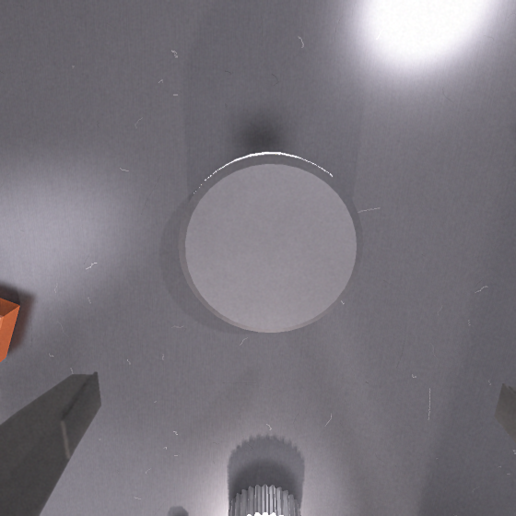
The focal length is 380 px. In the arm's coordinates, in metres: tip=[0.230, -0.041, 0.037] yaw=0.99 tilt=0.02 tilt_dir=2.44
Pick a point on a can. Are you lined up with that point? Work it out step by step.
Can: pixel (270, 242)
Where the gripper would land: (280, 271)
Error right in the picture ~ -0.005 m
Error up in the picture ~ 0.013 m
Picture right, in the arm's axes = (cos(yaw), sin(yaw)) = (cos(0.99), sin(0.99)) = (0.549, 0.836)
Picture up, in the arm's axes = (-sin(yaw), cos(yaw)) = (-0.836, 0.549)
Move = error right * picture right + error up * picture up = -0.005 * (0.549, 0.836) + 0.013 * (-0.836, 0.549) = (-0.014, 0.003) m
New position = tip + move = (0.230, -0.041) + (-0.014, 0.003) = (0.216, -0.038) m
Distance to move = sqrt((-0.014)**2 + 0.003**2) = 0.014 m
Lined up (within 0.02 m)? 0.014 < 0.02, so yes
